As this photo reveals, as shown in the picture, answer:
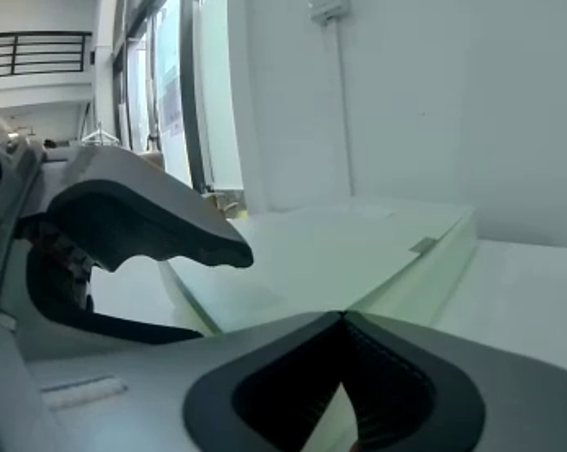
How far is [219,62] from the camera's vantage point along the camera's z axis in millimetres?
1261

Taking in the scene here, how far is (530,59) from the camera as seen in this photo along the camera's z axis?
201 millimetres

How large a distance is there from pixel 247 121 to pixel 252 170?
0.469ft

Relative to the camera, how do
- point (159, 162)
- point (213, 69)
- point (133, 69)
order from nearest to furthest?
1. point (159, 162)
2. point (213, 69)
3. point (133, 69)

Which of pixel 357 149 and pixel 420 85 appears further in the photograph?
pixel 357 149

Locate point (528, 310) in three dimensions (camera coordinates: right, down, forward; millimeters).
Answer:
(217, 90, 155)

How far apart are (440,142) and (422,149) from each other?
36 mm

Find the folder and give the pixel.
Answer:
[340,253]

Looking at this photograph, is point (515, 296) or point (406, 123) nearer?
point (515, 296)

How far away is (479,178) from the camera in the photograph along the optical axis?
0.32 meters

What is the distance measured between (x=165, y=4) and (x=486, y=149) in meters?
2.59

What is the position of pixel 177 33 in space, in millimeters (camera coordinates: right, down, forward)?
(-869, -1372, 1507)

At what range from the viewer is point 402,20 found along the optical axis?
0.33 meters

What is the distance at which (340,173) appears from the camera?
52.5 cm

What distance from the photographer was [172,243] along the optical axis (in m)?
0.12

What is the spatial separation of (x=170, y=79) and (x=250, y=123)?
5.025ft

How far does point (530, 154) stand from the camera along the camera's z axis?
25.1 centimetres

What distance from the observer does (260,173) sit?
28.11 inches
